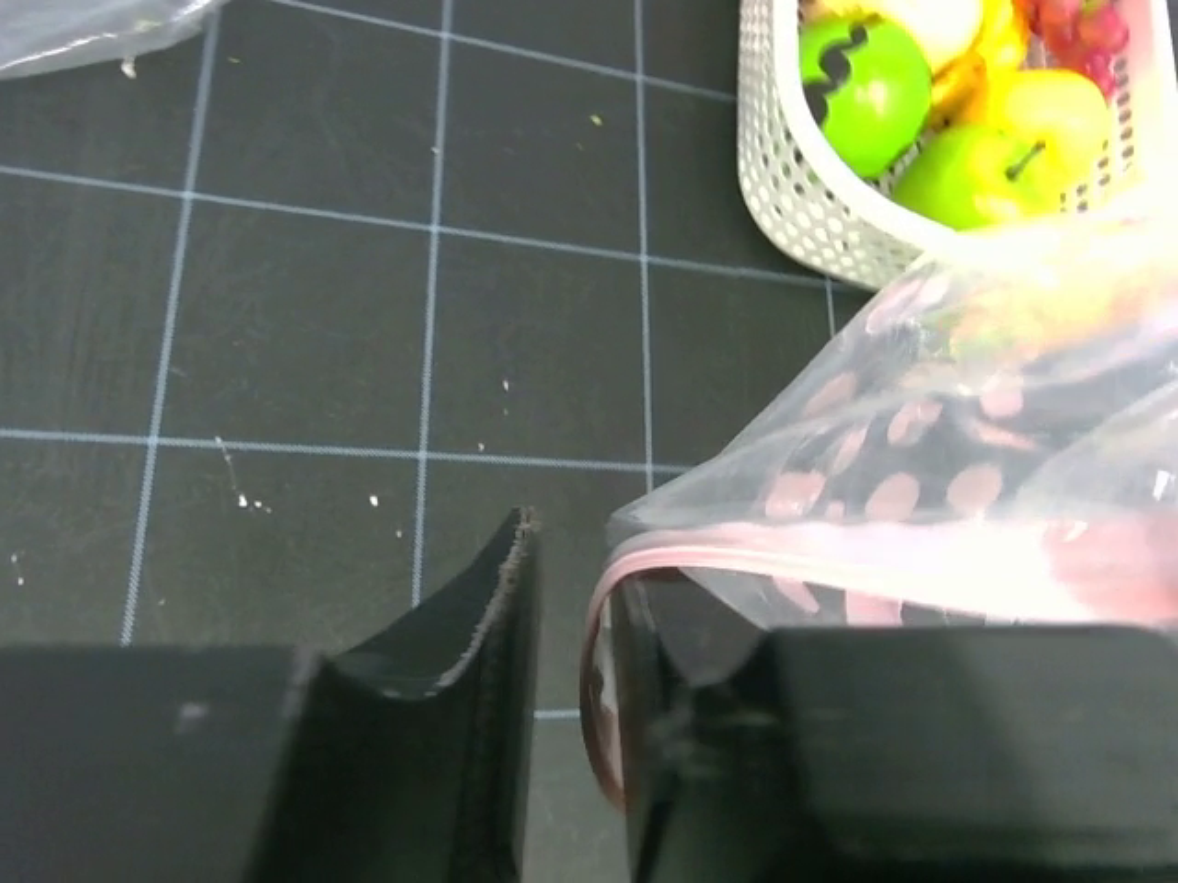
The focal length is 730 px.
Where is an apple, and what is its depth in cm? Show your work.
Location: (980, 175)
Edges: (900, 176), (1059, 176)
Apparent span = 1059 − 900 = 159 px
Real span ≈ 8.1 cm
Distance = focal length × real span / apparent span = 730 × 8.1 / 159 = 37.2 cm
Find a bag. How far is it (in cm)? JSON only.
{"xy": [46, 35], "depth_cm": 29.0}
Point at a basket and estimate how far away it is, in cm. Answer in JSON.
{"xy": [836, 221], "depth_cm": 32.8}
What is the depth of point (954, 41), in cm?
37.9
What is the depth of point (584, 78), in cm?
37.8
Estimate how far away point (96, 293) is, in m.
0.285
